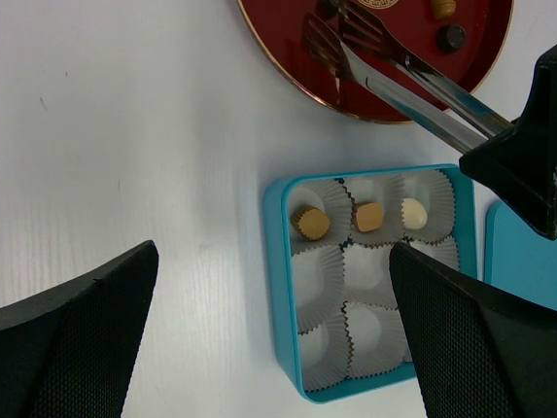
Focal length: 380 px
For the spot at (407, 238) and the spot at (539, 389), which is farther from the camera? Reply in plain English. Answer: Between the spot at (407, 238) and the spot at (539, 389), the more distant from the lens is the spot at (407, 238).
How much distance separates the camera from the spot at (156, 108)? (Unit: inches) No need to be exact. Reply in plain English. Answer: The spot at (156, 108) has a depth from the camera of 12in.
Distance between the spot at (50, 31) and the spot at (433, 285) please
(Unit: inches) No need to be exact. Reply in plain English. Answer: The spot at (50, 31) and the spot at (433, 285) are 13in apart.
Guess how far the spot at (433, 285) is from the lens. (Unit: inches) No need to be exact. Reply in plain English. Answer: The spot at (433, 285) has a depth from the camera of 4in.
The spot at (50, 31) — depth? (Unit: inches) No need to be exact. Reply in plain English. Answer: In this image, the depth of the spot at (50, 31) is roughly 11in.
